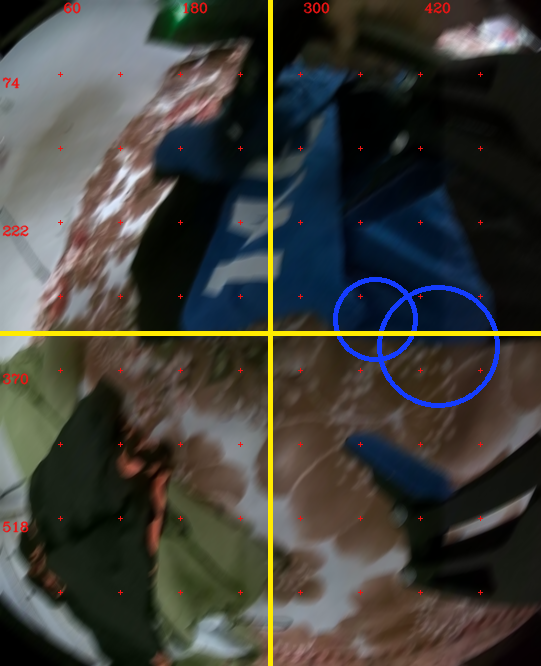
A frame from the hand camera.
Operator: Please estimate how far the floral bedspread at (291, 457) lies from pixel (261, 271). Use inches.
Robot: Approx. 5.6 inches.
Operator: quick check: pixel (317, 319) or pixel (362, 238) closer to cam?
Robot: Pixel (362, 238).
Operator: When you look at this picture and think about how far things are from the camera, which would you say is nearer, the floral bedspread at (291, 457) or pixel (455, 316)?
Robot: Pixel (455, 316).
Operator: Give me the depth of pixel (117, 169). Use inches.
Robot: Approx. 20.7 inches.
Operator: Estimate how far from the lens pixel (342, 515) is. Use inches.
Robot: Approx. 5.8 inches.
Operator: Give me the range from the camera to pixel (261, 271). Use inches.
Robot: Approx. 7.0 inches.
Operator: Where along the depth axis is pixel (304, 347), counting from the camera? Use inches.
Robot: Approx. 7.9 inches.
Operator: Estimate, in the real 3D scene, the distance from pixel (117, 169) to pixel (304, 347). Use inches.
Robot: Approx. 29.4 inches.
